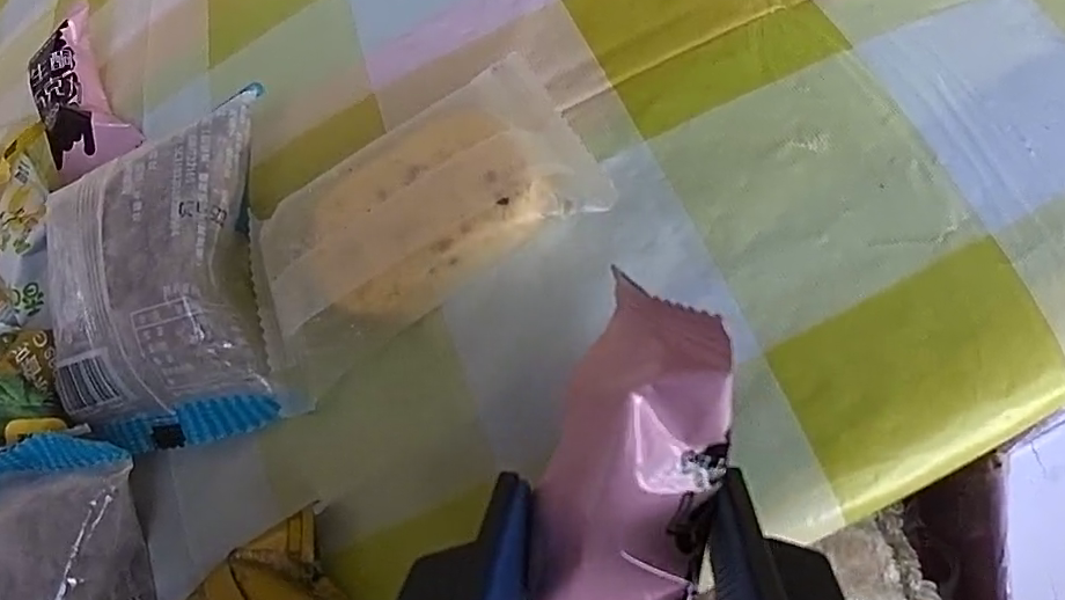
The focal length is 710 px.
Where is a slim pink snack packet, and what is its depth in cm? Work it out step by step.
Pixel: (640, 453)
Edge pixels: (535, 519), (698, 559)
Apparent size = sqrt((698 - 535)^2 + (559 - 519)^2) = 168 px
Real size: about 2.6 cm
Distance from the camera = focal length * real size / apparent size = 710 * 2.6 / 168 = 11.0 cm
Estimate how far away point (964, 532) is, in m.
0.145
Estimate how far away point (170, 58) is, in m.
0.212
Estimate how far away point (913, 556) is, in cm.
15.1
